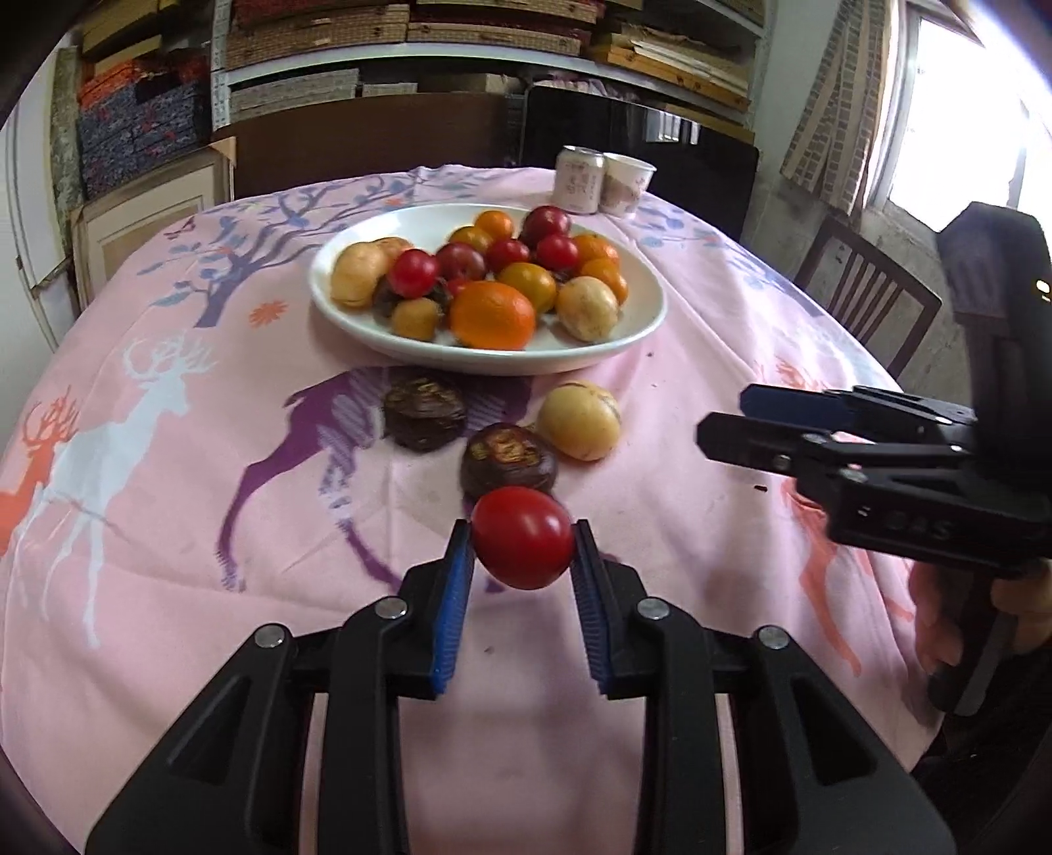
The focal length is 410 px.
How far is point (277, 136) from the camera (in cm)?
76.4
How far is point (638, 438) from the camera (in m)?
0.216
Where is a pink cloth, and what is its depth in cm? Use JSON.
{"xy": [206, 384], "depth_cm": 20.0}
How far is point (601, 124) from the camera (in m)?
0.969
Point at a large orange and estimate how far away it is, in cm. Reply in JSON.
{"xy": [491, 316], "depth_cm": 20.2}
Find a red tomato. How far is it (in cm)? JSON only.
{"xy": [520, 529], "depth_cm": 11.0}
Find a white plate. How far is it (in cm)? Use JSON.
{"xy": [436, 218], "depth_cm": 33.9}
